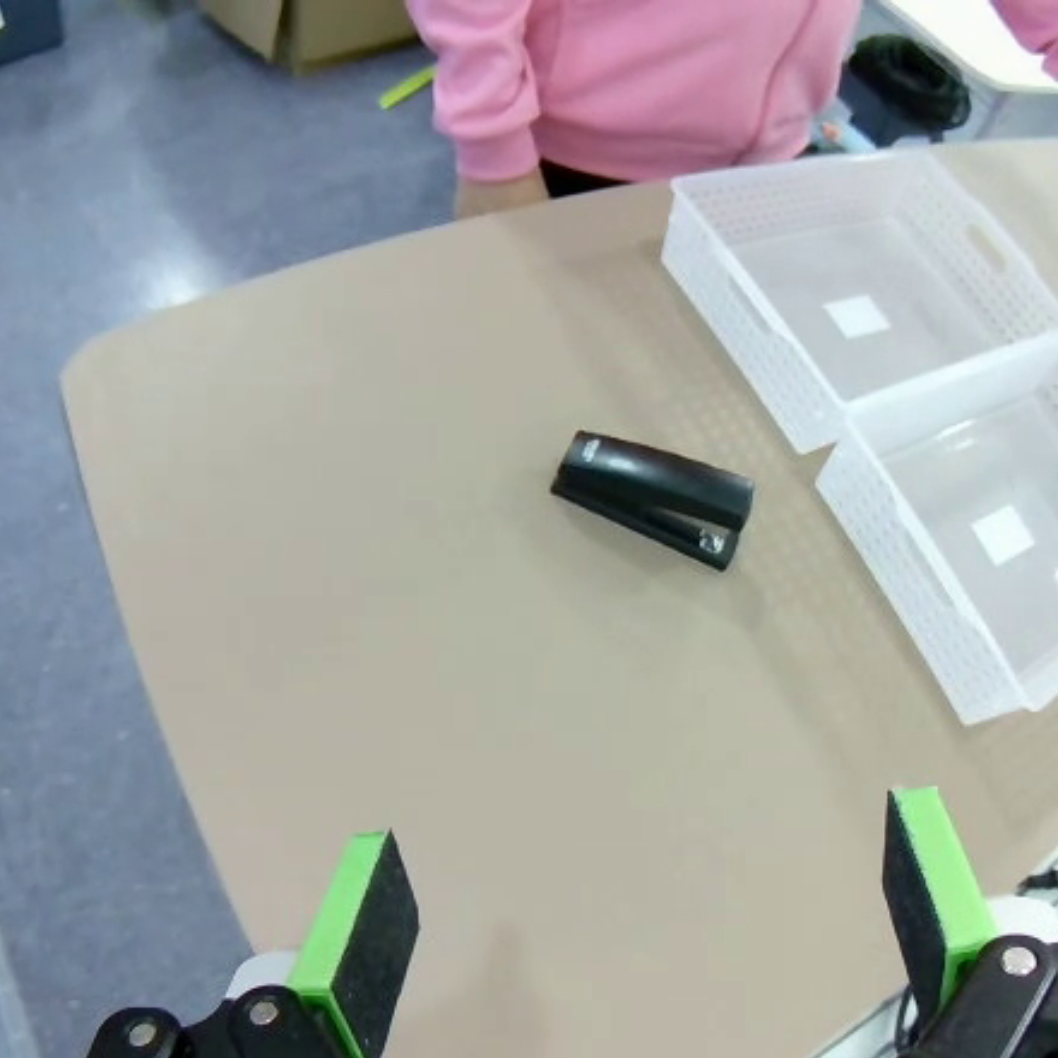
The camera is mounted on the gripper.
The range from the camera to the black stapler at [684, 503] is 496 millimetres.
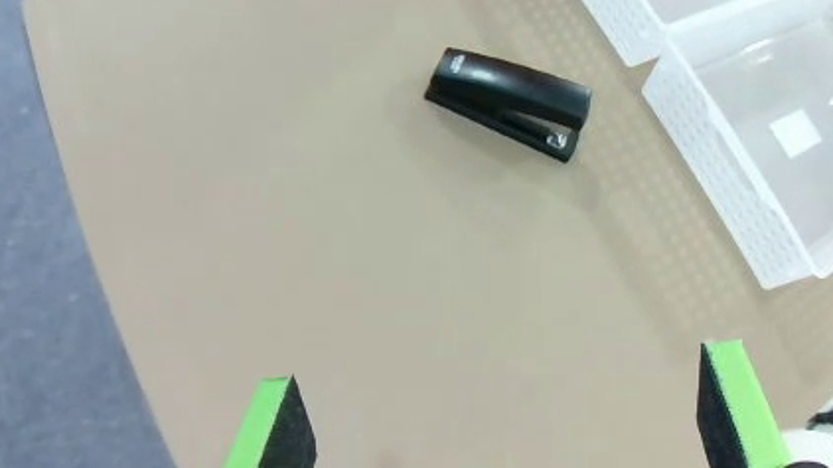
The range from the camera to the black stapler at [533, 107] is 496 millimetres.
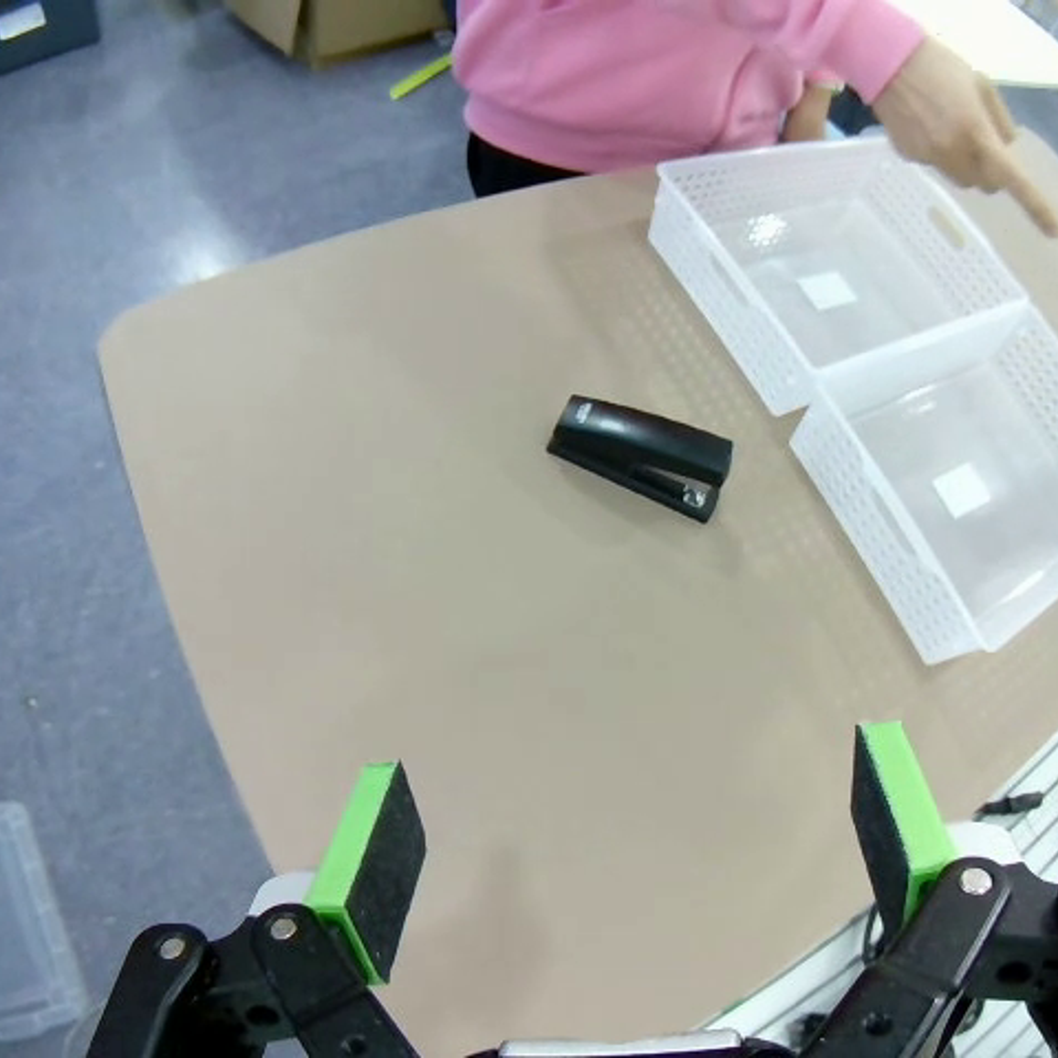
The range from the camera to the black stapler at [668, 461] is 496 millimetres.
